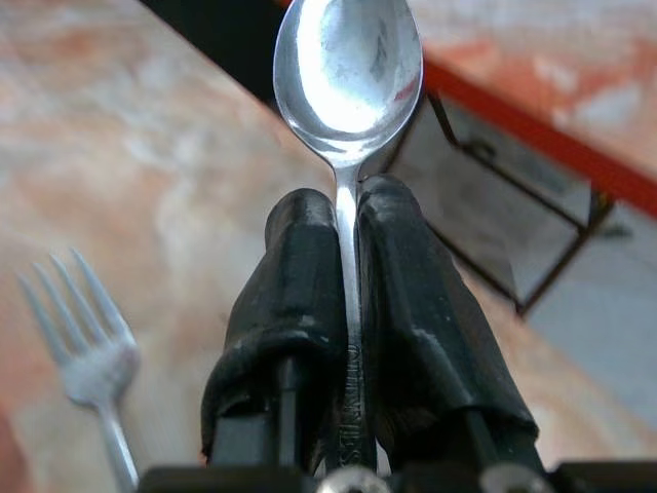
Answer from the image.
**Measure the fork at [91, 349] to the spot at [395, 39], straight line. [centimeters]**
13.5 cm.

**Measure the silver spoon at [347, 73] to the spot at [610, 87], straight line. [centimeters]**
14.3 cm.

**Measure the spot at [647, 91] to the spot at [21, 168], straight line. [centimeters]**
29.8 cm.

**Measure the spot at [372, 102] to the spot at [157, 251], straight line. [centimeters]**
10.3 cm.

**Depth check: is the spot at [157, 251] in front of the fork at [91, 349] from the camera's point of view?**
No.

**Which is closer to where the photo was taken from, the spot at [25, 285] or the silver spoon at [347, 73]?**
The silver spoon at [347, 73].

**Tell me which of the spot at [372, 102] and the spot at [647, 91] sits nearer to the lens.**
The spot at [372, 102].

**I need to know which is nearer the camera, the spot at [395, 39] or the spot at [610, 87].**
The spot at [395, 39].

